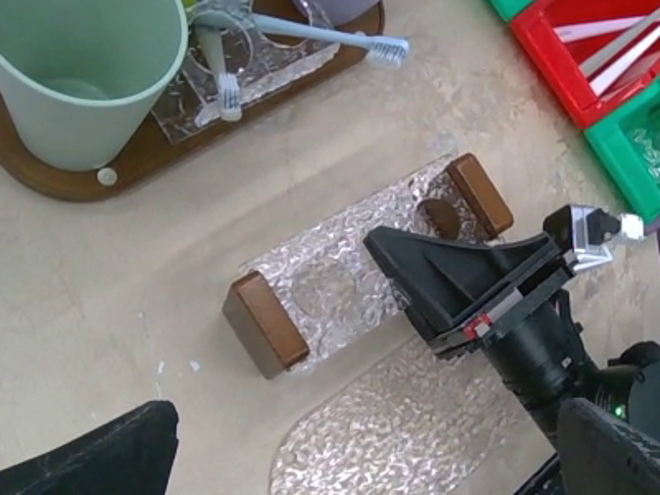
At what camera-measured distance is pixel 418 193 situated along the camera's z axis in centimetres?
44.0

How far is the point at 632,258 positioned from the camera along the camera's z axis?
0.620 meters

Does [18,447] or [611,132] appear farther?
[611,132]

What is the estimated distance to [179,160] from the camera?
0.444 metres

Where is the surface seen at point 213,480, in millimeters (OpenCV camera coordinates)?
(-77, 155, 423)

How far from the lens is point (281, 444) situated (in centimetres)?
44.5

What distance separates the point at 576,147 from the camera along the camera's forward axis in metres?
0.621

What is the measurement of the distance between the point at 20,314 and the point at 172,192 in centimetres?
12.3

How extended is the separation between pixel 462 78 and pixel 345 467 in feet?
1.158

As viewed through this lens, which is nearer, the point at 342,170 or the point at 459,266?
the point at 459,266

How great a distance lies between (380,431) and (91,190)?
25.9 centimetres

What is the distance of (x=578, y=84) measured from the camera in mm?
581

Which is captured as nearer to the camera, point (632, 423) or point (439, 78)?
point (632, 423)

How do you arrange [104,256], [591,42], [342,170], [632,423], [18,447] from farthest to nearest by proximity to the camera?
[591,42] → [342,170] → [104,256] → [18,447] → [632,423]

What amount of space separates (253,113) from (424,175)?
0.130 meters

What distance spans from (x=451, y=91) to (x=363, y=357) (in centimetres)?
25.2

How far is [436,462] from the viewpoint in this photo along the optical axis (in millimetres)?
487

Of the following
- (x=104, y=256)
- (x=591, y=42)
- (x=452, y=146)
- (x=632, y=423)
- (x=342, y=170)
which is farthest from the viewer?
(x=591, y=42)

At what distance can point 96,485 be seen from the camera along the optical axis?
0.355 ft

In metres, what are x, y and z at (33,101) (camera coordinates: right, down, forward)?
(-0.129, -0.063, 0.304)

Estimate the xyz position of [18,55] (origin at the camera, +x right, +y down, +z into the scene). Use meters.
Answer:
(-0.165, -0.102, 0.372)

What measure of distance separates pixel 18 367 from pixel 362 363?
22.6cm

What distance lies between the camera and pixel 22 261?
41.2cm
